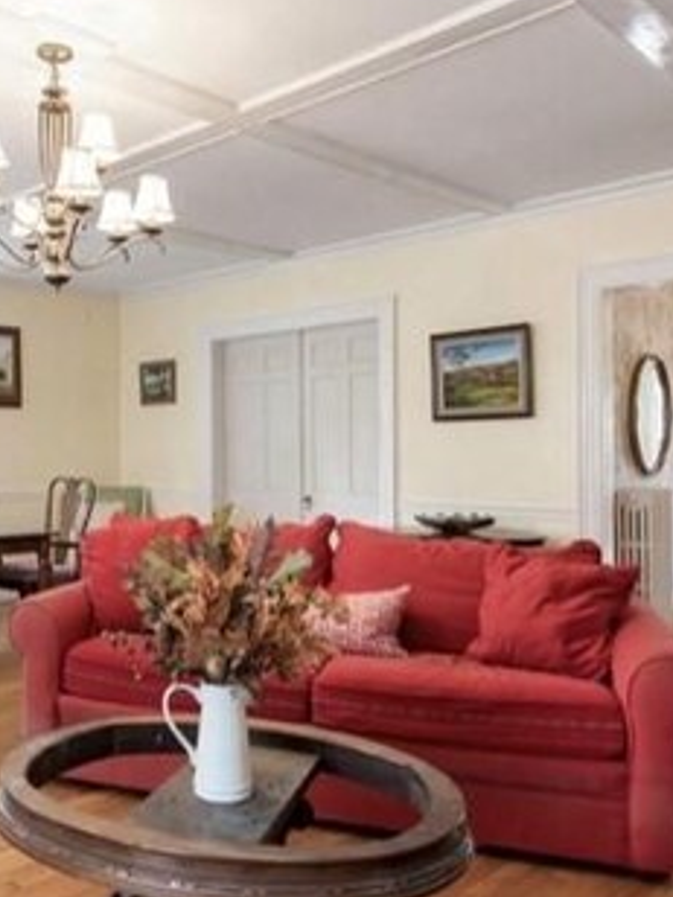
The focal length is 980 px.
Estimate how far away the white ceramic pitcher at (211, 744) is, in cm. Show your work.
Edges: (205, 682), (206, 802)
Real span ≈ 23.8 cm
Span in pixels = √((206 − 205)² + (802 − 682)²) = 120 px
Depth = focal length × real span ÷ span in pixels = 980 × 23.8 ÷ 120 = 194.4 cm
